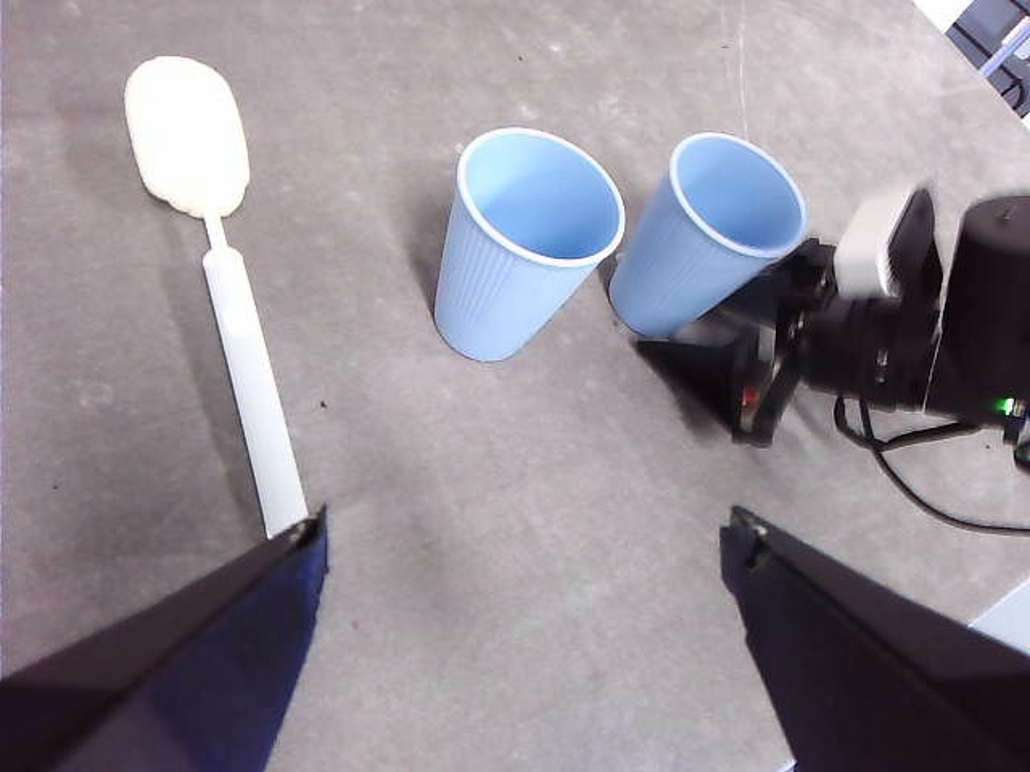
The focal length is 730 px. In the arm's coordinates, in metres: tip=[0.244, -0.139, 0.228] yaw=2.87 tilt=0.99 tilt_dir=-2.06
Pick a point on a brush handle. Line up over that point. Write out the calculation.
Brush handle: at (259, 406)
Spot straight below the gripper: (363, 734)
Gap right in the picture ≈ -0.068 m
Gap up in the picture ≈ 0.132 m
Picture right, in the arm's axes = (cos(yaw), sin(yaw)) = (cos(2.87), sin(2.87)) = (-0.963, 0.268)
Picture up, in the arm's axes = (-sin(yaw), cos(yaw)) = (-0.268, -0.963)
Move = gap right × picture right + gap up × picture up = -0.068 × (-0.963, 0.268) + 0.132 × (-0.268, -0.963) = (0.030, -0.145) m
New position = tip + move = (0.244, -0.139) + (0.030, -0.145) = (0.274, -0.284) m
Length of the move = √(0.030² + (-0.145)²) = 0.148 m
Lined up to begin with (within 0.02 m)? 0.148 ≥ 0.02, so no
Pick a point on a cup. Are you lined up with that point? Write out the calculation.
Cup: at (538, 216)
Spot straight below the gripper: (363, 734)
Gap right in the picture ≈ 0.054 m
Gap up in the picture ≈ 0.252 m
Picture right, in the arm's axes = (cos(yaw), sin(yaw)) = (cos(2.87), sin(2.87)) = (-0.963, 0.268)
Picture up, in the arm's axes = (-sin(yaw), cos(yaw)) = (-0.268, -0.963)
Move = gap right × picture right + gap up × picture up = 0.054 × (-0.963, 0.268) + 0.252 × (-0.268, -0.963) = (-0.120, -0.228) m
New position = tip + move = (0.244, -0.139) + (-0.120, -0.228) = (0.124, -0.367) m
Length of the move = √((-0.120)² + (-0.228)²) = 0.258 m
Lined up (within 0.02 m)? 0.258 ≥ 0.02, so no
